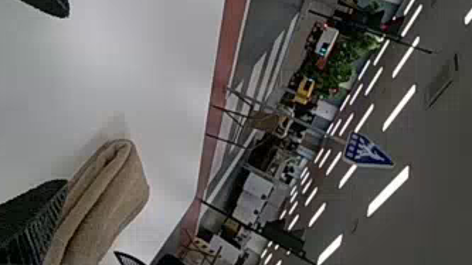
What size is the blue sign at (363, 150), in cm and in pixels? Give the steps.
Real span: about 45.1 cm
Edges: (346, 145), (390, 160)
Span in the image = sqrt((390 - 346)^2 + (160 - 145)^2) = 46 px
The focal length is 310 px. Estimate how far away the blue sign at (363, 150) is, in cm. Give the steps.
Depth = focal length * real span / span in the image = 310 * 45.1 / 46 = 303.9 cm
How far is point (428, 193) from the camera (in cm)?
384.0
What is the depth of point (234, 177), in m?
7.36
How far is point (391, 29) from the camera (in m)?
6.58
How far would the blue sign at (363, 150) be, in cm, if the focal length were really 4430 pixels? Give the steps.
Depth = focal length * real span / span in the image = 4430 * 45.1 / 46 = 4343.3 cm
